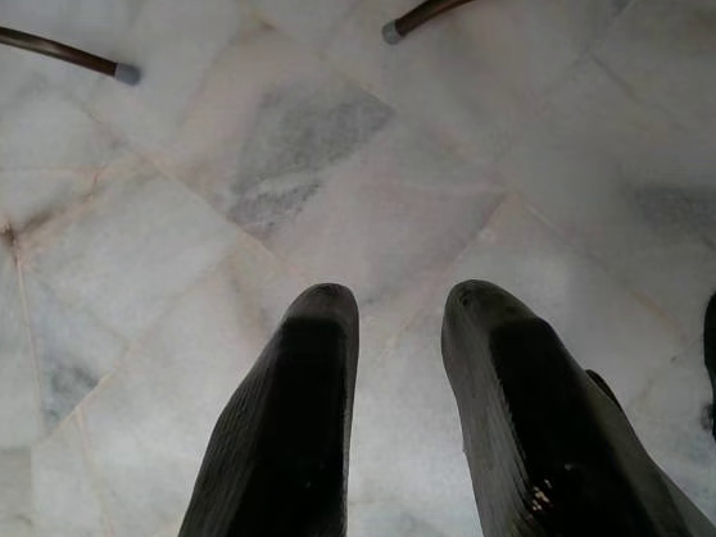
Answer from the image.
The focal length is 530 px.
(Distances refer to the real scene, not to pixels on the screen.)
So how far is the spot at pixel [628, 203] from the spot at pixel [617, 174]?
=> About 1.5 in, straight-line.
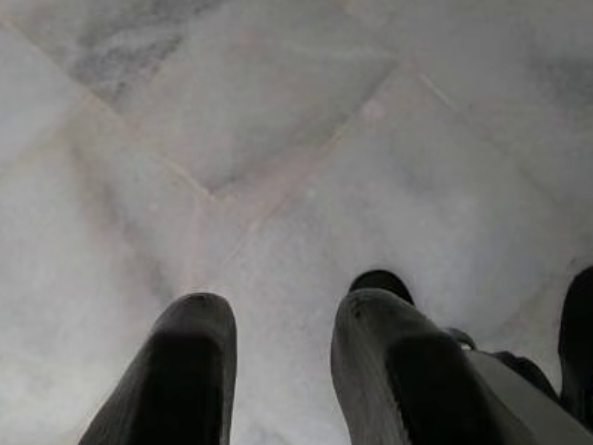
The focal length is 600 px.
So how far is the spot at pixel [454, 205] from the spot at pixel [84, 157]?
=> About 16.8 in, straight-line.
